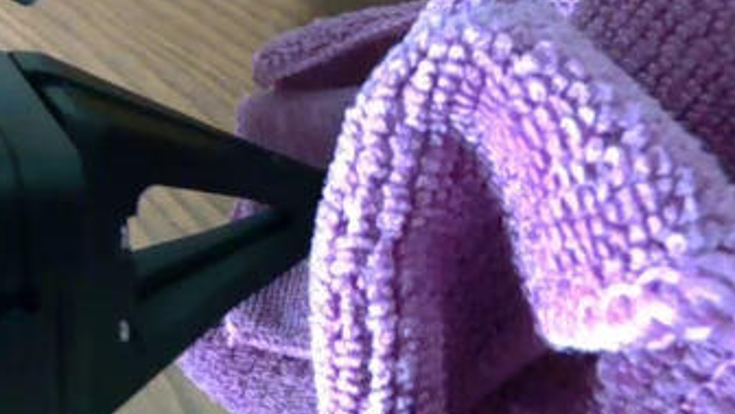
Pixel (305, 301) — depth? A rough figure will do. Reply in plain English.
Measured from the camera, pixel (305, 301) is 18cm away.
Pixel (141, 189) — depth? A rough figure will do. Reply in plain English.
Measured from the camera, pixel (141, 189) is 14cm away.
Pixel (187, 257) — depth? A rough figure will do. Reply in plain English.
Measured from the camera, pixel (187, 257) is 17cm away.
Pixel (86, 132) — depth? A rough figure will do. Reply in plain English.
Measured from the camera, pixel (86, 132) is 13cm away.
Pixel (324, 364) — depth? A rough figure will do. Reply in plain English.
Measured from the camera, pixel (324, 364) is 8cm away.
